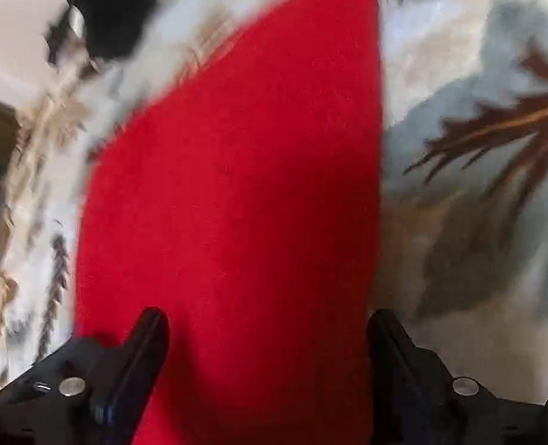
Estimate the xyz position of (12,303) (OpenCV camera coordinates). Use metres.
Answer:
(-0.433, 0.139, 0.490)

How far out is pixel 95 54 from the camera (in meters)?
0.506

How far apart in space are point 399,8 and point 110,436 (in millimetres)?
213

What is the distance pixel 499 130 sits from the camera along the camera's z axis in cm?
11.4

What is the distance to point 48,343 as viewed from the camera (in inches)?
13.87

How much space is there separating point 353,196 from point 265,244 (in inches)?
1.47

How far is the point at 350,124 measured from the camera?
0.146 m

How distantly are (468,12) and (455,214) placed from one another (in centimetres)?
9.9

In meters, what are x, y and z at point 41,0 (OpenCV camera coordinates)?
(-0.668, -0.637, 0.764)

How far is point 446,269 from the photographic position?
0.116 meters

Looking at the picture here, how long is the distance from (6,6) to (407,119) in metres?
1.208

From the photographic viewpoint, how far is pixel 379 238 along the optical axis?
136mm

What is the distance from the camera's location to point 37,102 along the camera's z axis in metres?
0.709

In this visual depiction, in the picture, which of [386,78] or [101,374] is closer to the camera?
[101,374]

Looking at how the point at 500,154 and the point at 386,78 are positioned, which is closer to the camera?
the point at 500,154

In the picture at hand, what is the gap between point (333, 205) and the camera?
13.6cm

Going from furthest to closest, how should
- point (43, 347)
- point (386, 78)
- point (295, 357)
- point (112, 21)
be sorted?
point (112, 21)
point (43, 347)
point (386, 78)
point (295, 357)
